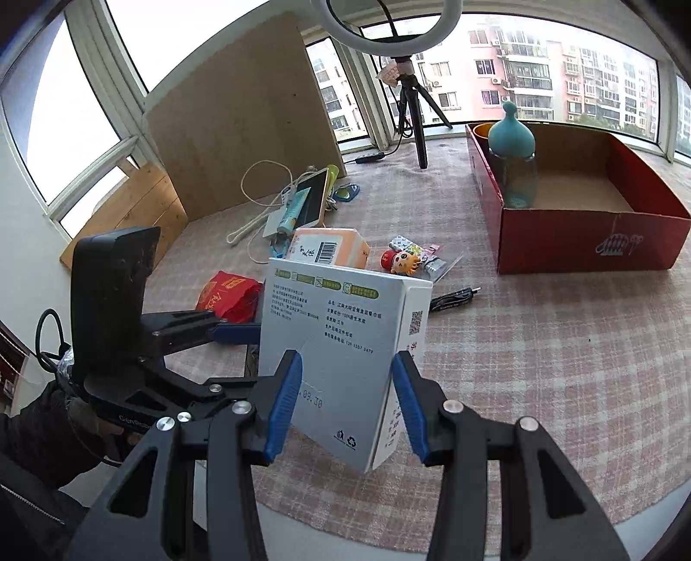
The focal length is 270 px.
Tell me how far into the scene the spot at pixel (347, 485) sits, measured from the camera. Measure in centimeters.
approx. 16.7cm
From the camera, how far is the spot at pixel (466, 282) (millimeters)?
approx. 252mm
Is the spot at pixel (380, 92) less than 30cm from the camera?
no
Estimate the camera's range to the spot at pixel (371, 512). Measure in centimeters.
approx. 14.7cm
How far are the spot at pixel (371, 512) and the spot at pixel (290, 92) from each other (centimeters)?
approx. 62.4cm
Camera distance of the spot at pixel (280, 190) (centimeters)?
approx. 56.3cm
